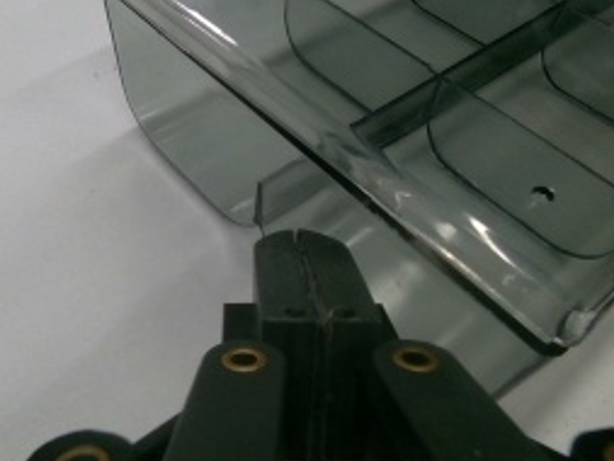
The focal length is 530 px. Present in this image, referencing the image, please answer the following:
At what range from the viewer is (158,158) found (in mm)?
147

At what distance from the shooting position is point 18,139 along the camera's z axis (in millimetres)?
145

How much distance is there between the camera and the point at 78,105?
0.157 metres

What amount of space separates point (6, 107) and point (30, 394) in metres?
0.094

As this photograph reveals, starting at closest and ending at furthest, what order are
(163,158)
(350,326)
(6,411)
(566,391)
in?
1. (350,326)
2. (6,411)
3. (566,391)
4. (163,158)

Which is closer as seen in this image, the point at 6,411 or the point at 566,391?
the point at 6,411

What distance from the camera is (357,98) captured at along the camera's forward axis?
0.178 meters

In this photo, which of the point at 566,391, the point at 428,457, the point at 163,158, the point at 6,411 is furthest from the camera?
the point at 163,158

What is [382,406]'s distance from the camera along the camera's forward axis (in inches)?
2.62

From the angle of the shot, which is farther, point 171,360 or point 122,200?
point 122,200

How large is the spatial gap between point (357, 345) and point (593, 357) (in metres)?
0.077

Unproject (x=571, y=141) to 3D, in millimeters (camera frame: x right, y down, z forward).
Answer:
(83, -28, 178)

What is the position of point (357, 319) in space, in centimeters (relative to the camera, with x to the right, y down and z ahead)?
(0.7, 1.3, 7.7)

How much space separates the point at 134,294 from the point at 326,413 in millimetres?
63

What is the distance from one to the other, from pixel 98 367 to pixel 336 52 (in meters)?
0.132

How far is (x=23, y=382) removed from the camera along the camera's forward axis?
0.104 m

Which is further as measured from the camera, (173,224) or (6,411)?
(173,224)

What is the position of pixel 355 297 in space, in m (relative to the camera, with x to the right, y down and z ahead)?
(0.007, 0.010, 0.083)

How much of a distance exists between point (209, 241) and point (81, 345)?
0.128ft

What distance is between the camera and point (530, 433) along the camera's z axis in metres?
0.106

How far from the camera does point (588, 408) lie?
119 mm

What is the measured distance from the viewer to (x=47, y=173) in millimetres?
139

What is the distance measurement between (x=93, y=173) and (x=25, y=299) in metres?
0.042
